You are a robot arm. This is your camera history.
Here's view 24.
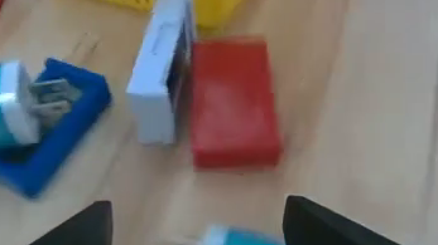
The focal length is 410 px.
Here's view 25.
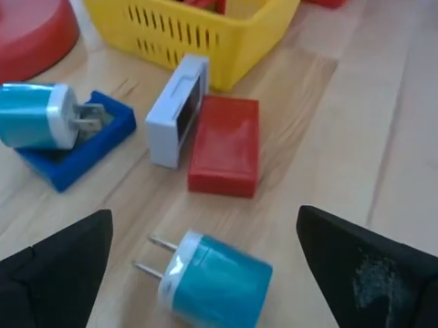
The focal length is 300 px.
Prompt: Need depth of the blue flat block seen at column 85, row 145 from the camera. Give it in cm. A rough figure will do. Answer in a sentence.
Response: In this image, the depth of the blue flat block seen at column 85, row 145 is roughly 16 cm.

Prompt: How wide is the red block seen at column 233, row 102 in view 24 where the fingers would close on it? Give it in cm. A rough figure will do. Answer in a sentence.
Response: The physical width of the red block seen at column 233, row 102 in view 24 comes out to 3 cm.

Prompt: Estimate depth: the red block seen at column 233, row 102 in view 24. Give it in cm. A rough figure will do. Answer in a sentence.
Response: Along the camera's viewing axis, the red block seen at column 233, row 102 in view 24 is 17 cm out.

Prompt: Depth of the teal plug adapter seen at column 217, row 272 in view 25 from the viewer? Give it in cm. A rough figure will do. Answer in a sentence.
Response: Measured from the camera, the teal plug adapter seen at column 217, row 272 in view 25 is 10 cm away.

